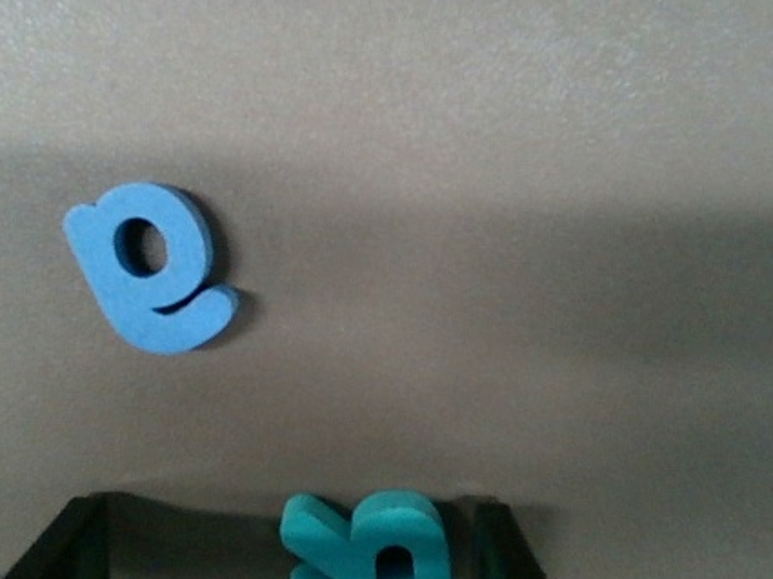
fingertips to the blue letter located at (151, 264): 7.5 centimeters
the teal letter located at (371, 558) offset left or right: right by 1.8 centimeters
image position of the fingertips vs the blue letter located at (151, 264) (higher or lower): lower
